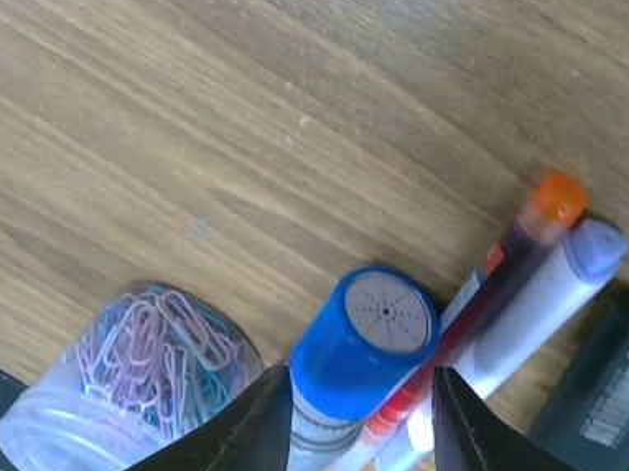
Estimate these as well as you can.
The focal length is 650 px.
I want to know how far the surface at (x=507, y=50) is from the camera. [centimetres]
11.3 cm.
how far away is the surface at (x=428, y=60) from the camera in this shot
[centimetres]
12.1 cm.
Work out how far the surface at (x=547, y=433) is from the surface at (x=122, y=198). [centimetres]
12.9 cm.
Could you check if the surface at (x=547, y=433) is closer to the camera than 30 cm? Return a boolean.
True
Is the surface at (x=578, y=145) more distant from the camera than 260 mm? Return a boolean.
False
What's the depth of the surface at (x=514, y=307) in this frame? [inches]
5.4 in.
